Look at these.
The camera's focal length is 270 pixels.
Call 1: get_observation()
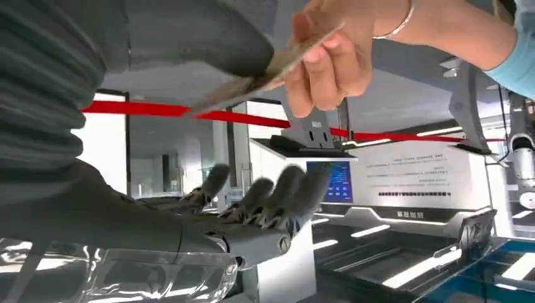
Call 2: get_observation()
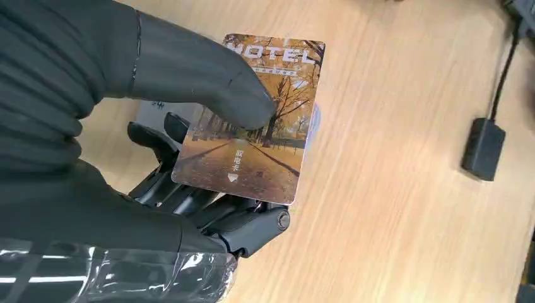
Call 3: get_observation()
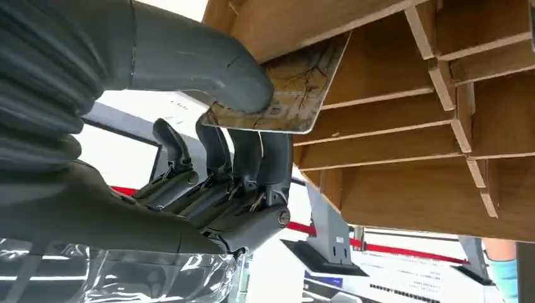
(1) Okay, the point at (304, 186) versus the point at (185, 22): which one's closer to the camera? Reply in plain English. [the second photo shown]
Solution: Out of the point at (304, 186) and the point at (185, 22), closest to the camera is the point at (185, 22).
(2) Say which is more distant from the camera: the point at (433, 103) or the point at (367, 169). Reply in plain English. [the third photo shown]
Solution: Comparing the point at (367, 169) and the point at (433, 103), the more distant object is the point at (367, 169).
